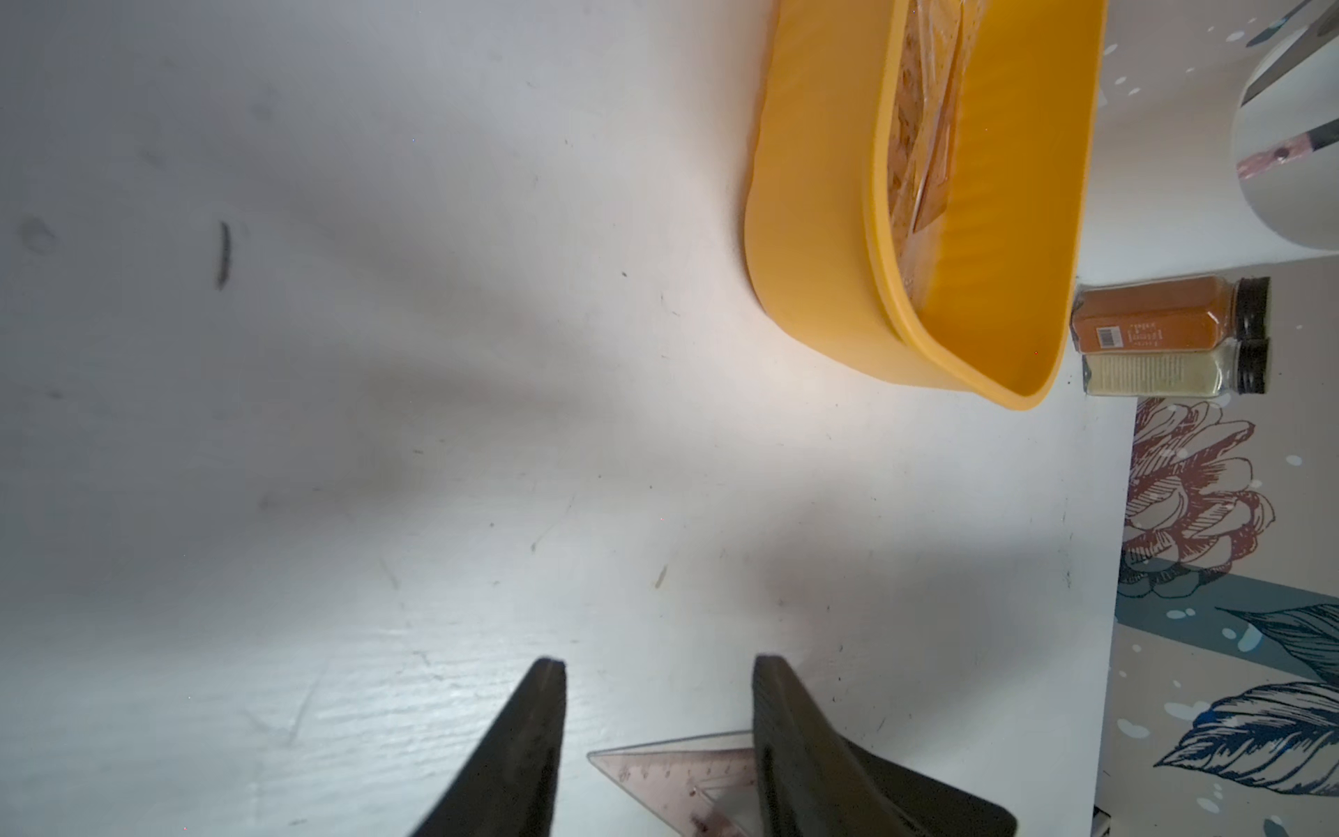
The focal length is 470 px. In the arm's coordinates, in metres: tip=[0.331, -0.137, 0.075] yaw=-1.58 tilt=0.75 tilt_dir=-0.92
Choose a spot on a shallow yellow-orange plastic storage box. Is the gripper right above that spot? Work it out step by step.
Shallow yellow-orange plastic storage box: pixel (987, 333)
Going straight down, the gripper lands at: (540, 575)
Gap right in the picture ≈ 0.216 m
Gap up in the picture ≈ 0.080 m
Picture right, in the arm's axes = (cos(yaw), sin(yaw)) = (cos(-1.58), sin(-1.58)) = (-0.009, -1.000)
Picture up, in the arm's axes = (-sin(yaw), cos(yaw)) = (1.000, -0.009)
Move = gap right × picture right + gap up × picture up = 0.216 × (-0.009, -1.000) + 0.080 × (1.000, -0.009) = (0.078, -0.217) m
New position = tip + move = (0.331, -0.137) + (0.078, -0.217) = (0.409, -0.354) m
Length of the move = √(0.078² + (-0.217)²) = 0.231 m
Lined up (within 0.02 m)? 0.231 ≥ 0.02, so no
